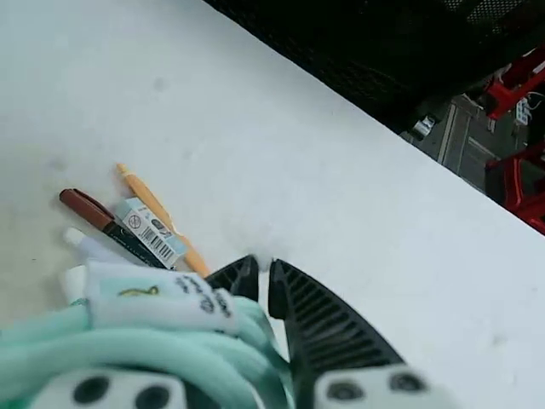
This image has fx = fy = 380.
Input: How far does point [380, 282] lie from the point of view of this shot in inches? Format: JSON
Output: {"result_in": 14}
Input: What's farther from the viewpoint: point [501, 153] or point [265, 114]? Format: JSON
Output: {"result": "point [501, 153]"}
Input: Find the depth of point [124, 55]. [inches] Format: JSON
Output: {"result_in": 14}
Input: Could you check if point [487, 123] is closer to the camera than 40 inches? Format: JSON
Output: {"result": false}
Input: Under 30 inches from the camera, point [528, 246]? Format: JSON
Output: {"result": true}
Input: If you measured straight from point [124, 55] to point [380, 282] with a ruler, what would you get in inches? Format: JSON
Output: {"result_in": 13}
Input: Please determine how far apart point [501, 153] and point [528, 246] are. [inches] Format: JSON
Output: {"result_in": 58}
